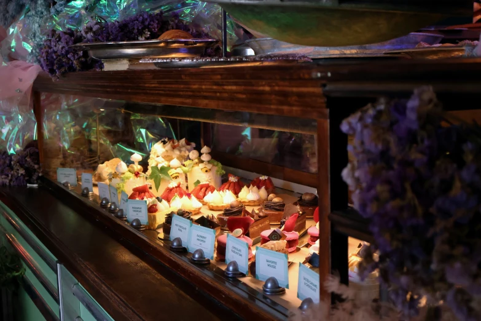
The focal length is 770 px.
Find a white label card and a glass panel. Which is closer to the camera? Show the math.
White label card: at (271, 266), depth ≈ 152.6 cm
Glass panel: at (196, 173), depth ≈ 222.8 cm
Compare the depths: 152.6 < 222.8
Answer: white label card
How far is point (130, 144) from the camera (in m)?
2.47
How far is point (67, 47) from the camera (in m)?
2.19
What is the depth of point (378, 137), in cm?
107.7
